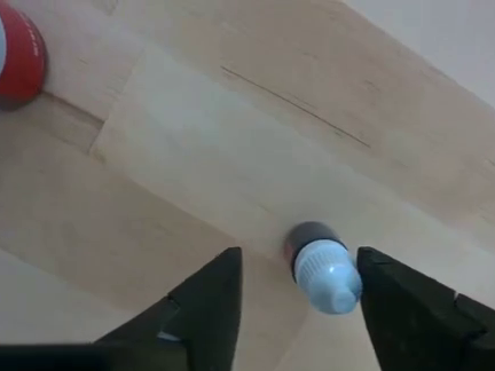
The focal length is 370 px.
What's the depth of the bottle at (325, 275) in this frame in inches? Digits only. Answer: 4.1
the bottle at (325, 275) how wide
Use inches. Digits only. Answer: 0.7
